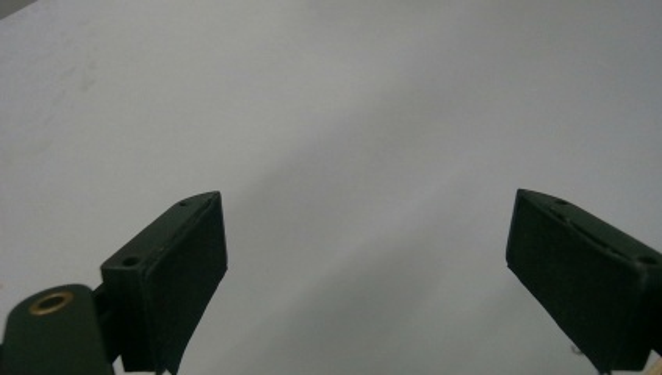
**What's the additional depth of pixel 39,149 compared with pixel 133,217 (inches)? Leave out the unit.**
1.7

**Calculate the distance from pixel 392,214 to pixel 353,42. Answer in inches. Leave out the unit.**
4.7

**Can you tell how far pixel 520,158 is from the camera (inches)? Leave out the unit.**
5.9

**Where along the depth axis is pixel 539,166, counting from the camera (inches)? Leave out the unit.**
5.7

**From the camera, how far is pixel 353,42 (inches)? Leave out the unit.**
8.2

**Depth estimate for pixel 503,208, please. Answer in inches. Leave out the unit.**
5.5

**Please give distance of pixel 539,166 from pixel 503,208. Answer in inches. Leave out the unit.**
1.1

